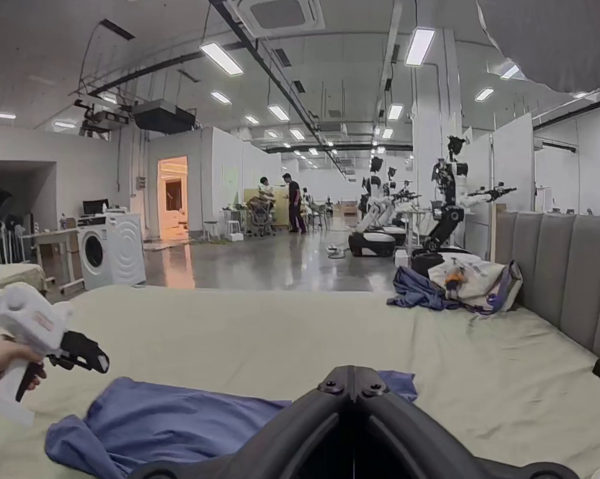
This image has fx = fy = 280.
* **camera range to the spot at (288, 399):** 0.47 metres
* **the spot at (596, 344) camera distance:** 0.38 metres
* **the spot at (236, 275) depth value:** 3.58 metres
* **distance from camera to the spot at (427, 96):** 5.31 metres
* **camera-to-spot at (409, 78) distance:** 5.76 metres
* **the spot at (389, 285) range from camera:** 2.76 metres
